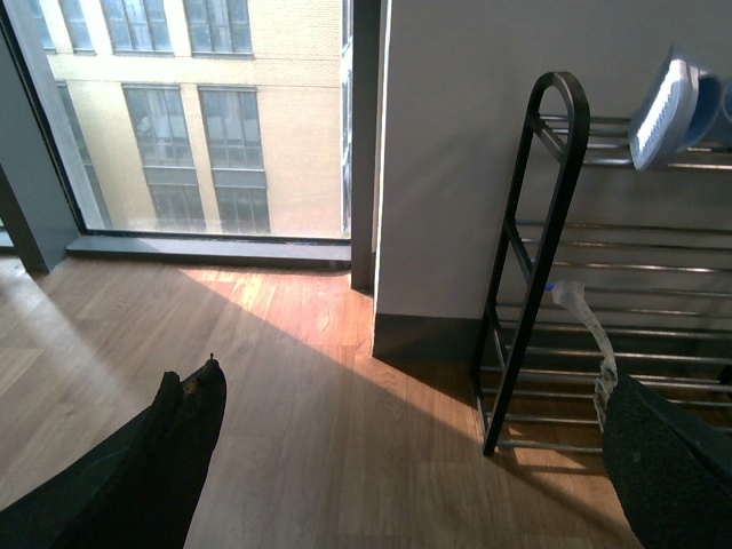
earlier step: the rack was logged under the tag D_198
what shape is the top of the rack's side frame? it curves over in a rounded arch.
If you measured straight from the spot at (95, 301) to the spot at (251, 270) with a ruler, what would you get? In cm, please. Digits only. 34.6
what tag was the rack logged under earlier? it was D_198
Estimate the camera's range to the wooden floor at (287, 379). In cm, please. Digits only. 79.7
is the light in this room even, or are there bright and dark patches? it's uneven, with bright sunlight by the window and darker shadow across much of the floor.
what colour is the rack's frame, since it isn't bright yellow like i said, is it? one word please black
